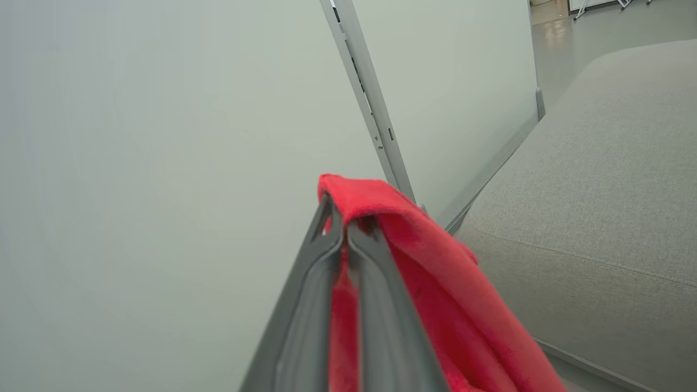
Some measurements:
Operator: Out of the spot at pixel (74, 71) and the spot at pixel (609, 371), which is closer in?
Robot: the spot at pixel (74, 71)
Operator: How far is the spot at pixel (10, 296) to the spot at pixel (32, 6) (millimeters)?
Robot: 382 mm
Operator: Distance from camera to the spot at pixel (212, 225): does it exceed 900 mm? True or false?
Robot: false
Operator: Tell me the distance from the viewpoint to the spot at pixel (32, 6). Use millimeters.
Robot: 317 mm
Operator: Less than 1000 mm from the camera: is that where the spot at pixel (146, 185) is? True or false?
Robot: true
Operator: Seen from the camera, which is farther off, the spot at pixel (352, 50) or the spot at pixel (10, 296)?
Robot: the spot at pixel (352, 50)
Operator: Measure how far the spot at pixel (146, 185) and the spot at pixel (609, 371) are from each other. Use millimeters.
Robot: 833 mm
